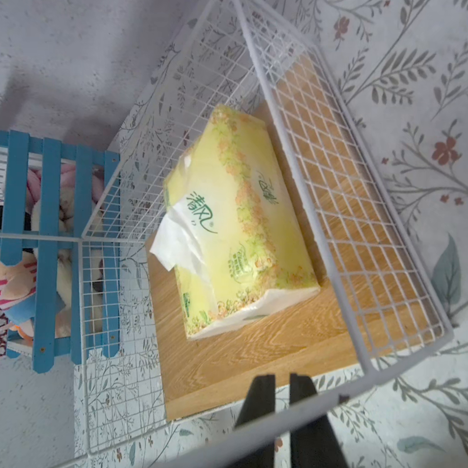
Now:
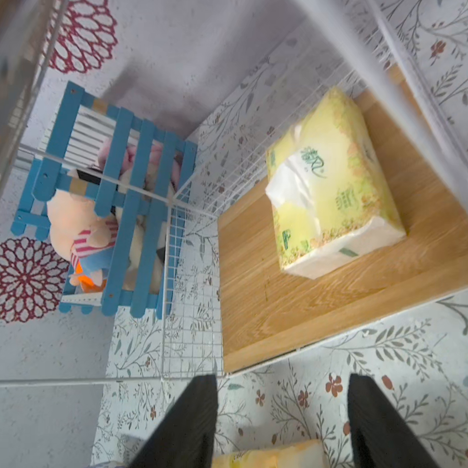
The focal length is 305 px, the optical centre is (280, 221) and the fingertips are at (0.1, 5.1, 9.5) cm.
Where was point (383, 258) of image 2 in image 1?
[301, 311]
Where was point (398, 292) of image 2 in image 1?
[319, 354]
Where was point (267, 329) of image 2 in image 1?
[200, 379]
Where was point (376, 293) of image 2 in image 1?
[297, 351]
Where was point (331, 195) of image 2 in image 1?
[223, 258]
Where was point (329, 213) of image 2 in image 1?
[222, 280]
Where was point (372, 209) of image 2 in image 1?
[267, 279]
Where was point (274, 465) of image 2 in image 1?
out of view
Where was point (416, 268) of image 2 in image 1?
[333, 327]
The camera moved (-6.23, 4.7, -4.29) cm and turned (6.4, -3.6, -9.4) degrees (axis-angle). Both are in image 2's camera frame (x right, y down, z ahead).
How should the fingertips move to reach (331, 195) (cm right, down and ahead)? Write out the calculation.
In image 1: (223, 258)
Lens distortion: small
Corrected for the turn = (223, 258) rotated by (-6.4, 3.6, 9.4) degrees = (234, 284)
Disparity in x = 234 - 331 = -97 px
Pixels from centre = 234 - 280 = -46 px
Depth = (focal length * move right - pixels from centre * move ahead) / disparity = (305 * (-6.23) - (-46) * (-4.29)) / (-97) = (-1900.15 - 197.34) / (-97) = -2097.49 / (-97) = 21.6 cm
Right of the camera = (x - centre x) * depth / focal length = (331 - 280) * 21.6 / 305 = 3.6 cm
Down from the camera = (y - centre y) * depth / focal length = (195 - 221) * 21.6 / 305 = -1.8 cm
From the fingertips = (right, down, depth) - fingertips = (3.6, -1.8, 21.6) - (0.1, 5.1, 9.5) = (3.5, -6.9, 12.1) cm
Would closing now pinch that exact spot? no
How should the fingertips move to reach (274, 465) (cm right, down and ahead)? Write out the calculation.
In image 1: out of view, so can't triangulate
Depth ≈ 20.9 cm
Right of the camera ≈ -0.4 cm
Down from the camera ≈ 15.6 cm
From the fingertips = (right, down, depth) - fingertips = (-0.4, 15.6, 20.9) - (0.1, 5.1, 9.5) = (-0.5, 10.5, 11.4) cm
Would closing now pinch that exact spot? no
